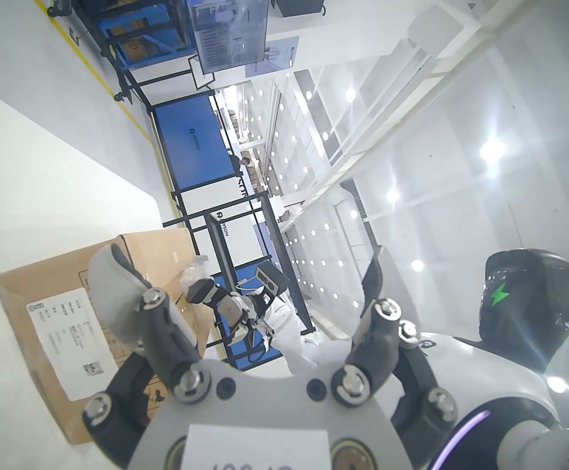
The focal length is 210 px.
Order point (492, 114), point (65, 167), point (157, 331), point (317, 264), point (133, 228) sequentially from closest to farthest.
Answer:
1. point (157, 331)
2. point (65, 167)
3. point (133, 228)
4. point (492, 114)
5. point (317, 264)

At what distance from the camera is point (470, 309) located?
376.9 centimetres

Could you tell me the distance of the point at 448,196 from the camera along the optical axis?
3884 mm

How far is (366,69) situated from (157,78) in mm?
4212

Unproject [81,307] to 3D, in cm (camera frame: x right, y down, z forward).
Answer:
(-20.7, 7.4, 22.0)

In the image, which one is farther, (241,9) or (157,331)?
(241,9)

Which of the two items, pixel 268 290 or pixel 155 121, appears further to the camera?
pixel 155 121

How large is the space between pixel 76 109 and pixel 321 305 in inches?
299.49

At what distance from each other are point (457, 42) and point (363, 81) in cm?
177.9

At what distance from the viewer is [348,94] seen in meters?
4.921

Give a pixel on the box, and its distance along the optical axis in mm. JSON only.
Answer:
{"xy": [43, 302], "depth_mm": 214}

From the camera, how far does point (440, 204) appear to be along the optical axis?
4.030 m

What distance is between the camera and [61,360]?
0.218 metres

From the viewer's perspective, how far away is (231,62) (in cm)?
250.5

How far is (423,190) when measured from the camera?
429.7cm

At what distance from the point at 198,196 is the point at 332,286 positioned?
584.8cm

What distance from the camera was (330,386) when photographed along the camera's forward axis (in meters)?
0.056

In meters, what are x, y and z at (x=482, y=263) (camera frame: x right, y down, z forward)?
(3.704, 0.434, 3.527)
